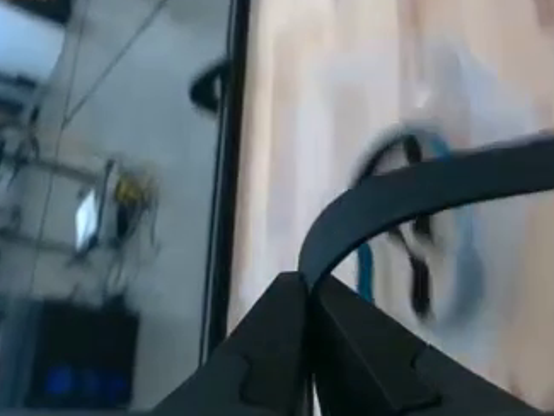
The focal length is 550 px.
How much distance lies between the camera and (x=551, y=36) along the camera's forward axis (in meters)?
0.311

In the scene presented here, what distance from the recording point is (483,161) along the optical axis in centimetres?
10.8

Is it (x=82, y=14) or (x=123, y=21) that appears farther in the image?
(x=82, y=14)

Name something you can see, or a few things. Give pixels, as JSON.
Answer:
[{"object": "black rubber band", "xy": [525, 169]}]

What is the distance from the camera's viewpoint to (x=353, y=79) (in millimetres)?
448

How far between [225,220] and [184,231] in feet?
7.177

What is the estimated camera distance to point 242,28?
24.77 inches

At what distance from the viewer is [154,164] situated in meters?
3.223

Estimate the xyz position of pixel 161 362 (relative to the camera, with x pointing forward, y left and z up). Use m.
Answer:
(2.538, 0.538, -0.712)

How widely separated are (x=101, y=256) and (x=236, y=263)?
3.155 meters

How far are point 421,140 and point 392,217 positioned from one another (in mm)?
277

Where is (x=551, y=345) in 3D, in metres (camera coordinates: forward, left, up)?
(0.270, -0.132, -0.066)

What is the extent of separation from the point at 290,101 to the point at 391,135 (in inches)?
5.85

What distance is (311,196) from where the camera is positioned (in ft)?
1.493

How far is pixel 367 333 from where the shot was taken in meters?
0.079

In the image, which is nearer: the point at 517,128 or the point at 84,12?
the point at 517,128

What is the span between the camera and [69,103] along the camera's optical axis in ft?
16.656

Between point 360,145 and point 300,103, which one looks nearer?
point 360,145
